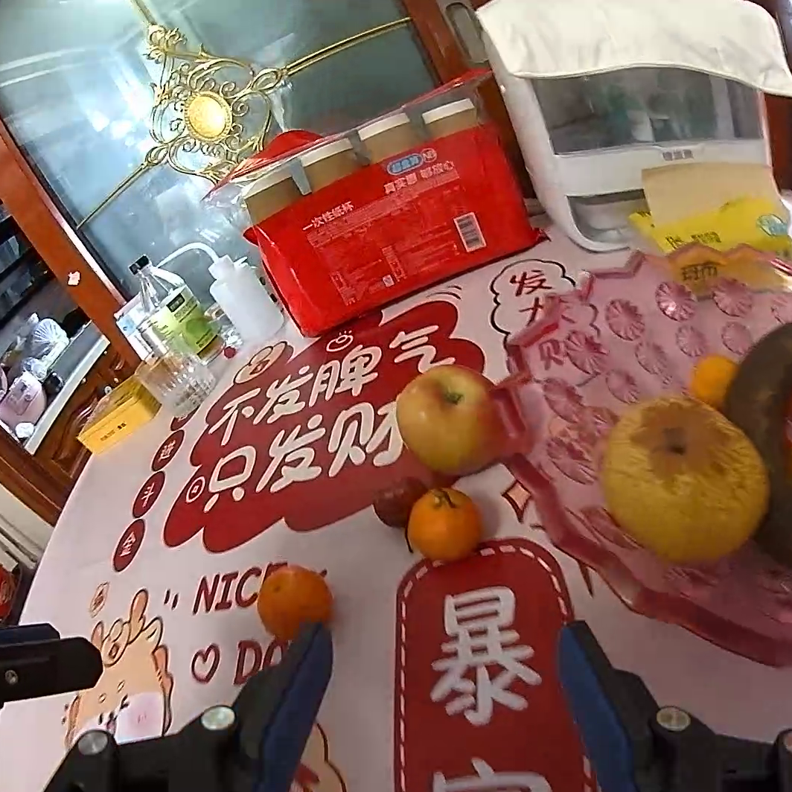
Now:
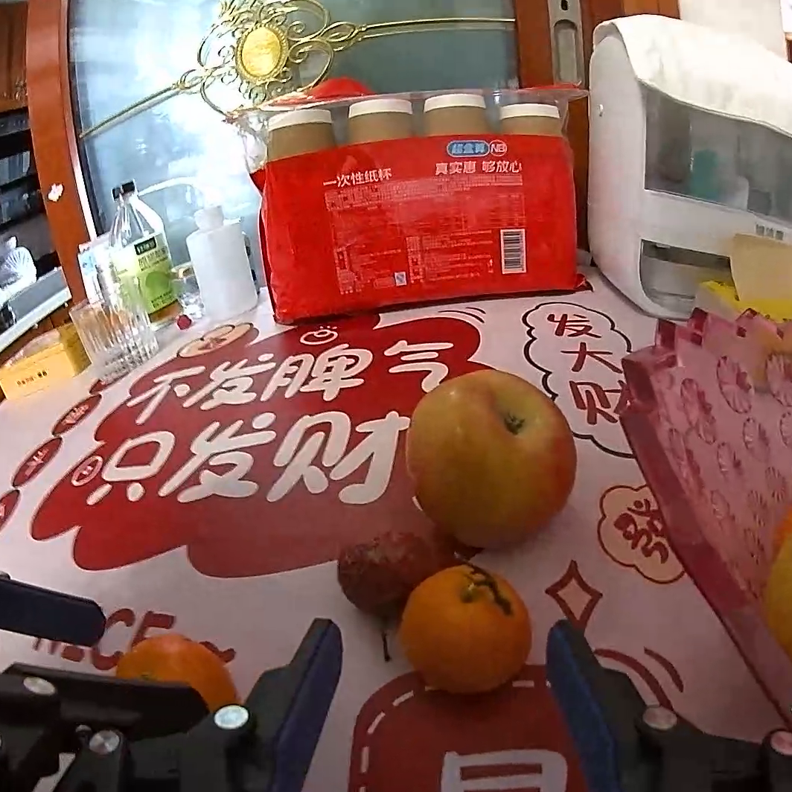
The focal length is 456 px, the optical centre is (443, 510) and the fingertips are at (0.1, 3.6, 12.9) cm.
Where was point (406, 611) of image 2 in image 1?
[409, 521]
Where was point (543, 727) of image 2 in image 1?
[498, 574]
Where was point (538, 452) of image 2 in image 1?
[472, 411]
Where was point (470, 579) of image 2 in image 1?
[435, 499]
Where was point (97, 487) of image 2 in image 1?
[208, 499]
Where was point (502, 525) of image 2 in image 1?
[460, 463]
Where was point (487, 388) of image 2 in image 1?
[434, 381]
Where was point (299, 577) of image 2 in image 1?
[356, 517]
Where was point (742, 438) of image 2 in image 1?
[636, 359]
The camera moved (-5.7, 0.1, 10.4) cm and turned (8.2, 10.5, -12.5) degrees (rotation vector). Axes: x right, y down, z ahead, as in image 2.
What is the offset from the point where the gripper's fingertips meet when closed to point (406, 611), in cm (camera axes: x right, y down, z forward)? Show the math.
In image 1: (409, 521)
Lens distortion: small
With the camera's turn undone = (409, 521) rotated by (-8.2, -10.5, 12.5) degrees = (313, 571)
Parallax in x = 313 − 406 = -93 px
Pixels from centre = 313 − 443 = -130 px
Depth = (focal length × move right − pixels from centre × move ahead) ÷ parallax = (456 × (-5.7) − (-130) × 10.4) ÷ (-93) = (-2599.2 − (-1352)) ÷ (-93) = -1247.2 ÷ (-93) = 13.4 cm
Right of the camera = (x − centre x) × depth ÷ focal length = (406 − 443) × 13.4 ÷ 456 = -1.1 cm
Down from the camera = (y − centre y) × depth ÷ focal length = (611 − 510) × 13.4 ÷ 456 = 3.0 cm
Offset = (right, down, depth) − fingertips = (-1.1, 3.0, 13.4) − (0.1, 3.6, 12.9) = (-1.2, -0.6, 0.5) cm
If I closed now, would that point be between the fingertips? maybe
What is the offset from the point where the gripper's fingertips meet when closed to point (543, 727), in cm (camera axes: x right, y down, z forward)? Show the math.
In image 1: (498, 574)
Lens distortion: noticeable, but triangulation still works here
With the camera's turn undone = (498, 574) rotated by (-8.2, -10.5, 12.5) degrees = (392, 643)
Parallax in x = 392 − 543 = -151 px
Pixels from centre = 392 − 443 = -51 px
Depth = (focal length × move right − pixels from centre × move ahead) ÷ parallax = (456 × (-5.7) − (-51) × 10.4) ÷ (-151) = (-2599.2 − (-530.4)) ÷ (-151) = -2068.8 ÷ (-151) = 13.7 cm
Right of the camera ≈ 3.3 cm
Down from the camera ≈ 7.2 cm
Offset = (right, down, depth) − fingertips = (3.3, 7.2, 13.7) − (0.1, 3.6, 12.9) = (3.2, 3.6, 0.8) cm
If I closed now, would that point be between the fingertips? no
